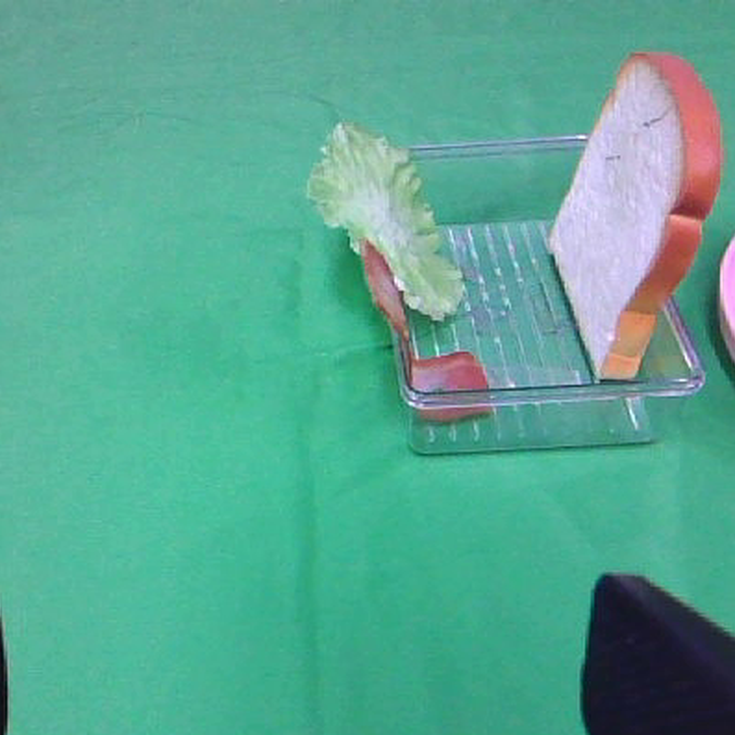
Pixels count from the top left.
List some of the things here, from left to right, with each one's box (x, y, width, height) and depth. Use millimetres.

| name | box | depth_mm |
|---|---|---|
| green lettuce leaf | [307, 122, 156, 198] | 475 |
| bread slice | [550, 52, 172, 328] | 429 |

